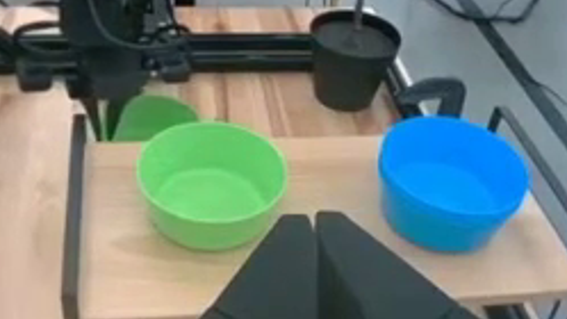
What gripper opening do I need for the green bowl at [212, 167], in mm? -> 115 millimeters
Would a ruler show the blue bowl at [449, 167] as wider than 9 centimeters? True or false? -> true
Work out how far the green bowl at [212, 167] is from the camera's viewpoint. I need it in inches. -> 24.9 inches
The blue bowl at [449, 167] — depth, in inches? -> 24.8 inches
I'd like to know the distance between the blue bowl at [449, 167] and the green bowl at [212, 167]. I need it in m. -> 0.202 meters
